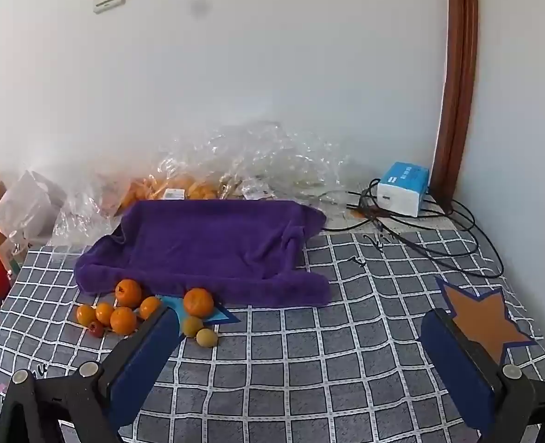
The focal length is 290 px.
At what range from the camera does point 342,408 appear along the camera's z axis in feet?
0.78

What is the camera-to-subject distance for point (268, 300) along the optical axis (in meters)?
0.36

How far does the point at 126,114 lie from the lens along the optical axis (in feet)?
1.96

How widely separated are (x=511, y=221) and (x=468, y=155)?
0.21m

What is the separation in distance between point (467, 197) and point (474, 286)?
0.30 meters

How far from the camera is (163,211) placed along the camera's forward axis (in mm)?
546

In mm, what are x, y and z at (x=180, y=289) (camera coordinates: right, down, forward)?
(-131, 94, 378)

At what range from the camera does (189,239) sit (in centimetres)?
49.1

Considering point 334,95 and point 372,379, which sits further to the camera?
point 334,95

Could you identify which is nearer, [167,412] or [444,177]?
[167,412]

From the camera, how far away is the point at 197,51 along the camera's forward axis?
527mm

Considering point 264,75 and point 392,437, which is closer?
point 392,437

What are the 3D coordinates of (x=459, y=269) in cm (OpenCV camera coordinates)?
(29.9, 7.8, 38.5)

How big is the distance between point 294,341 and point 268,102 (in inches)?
19.20

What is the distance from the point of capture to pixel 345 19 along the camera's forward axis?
1.578ft

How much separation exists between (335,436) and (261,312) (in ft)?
0.61

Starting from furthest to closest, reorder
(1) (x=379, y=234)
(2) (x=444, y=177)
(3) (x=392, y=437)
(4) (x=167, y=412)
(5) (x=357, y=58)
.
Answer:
1. (2) (x=444, y=177)
2. (5) (x=357, y=58)
3. (1) (x=379, y=234)
4. (4) (x=167, y=412)
5. (3) (x=392, y=437)

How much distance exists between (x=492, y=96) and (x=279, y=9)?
0.48 m

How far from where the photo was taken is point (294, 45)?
52.0 cm

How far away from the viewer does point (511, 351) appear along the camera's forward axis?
0.24 metres

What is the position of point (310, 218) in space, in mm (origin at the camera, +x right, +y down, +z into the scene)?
(69, -6, 512)

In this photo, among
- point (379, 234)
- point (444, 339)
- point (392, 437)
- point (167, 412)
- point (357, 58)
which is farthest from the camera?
point (357, 58)

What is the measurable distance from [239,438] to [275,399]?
5.8cm
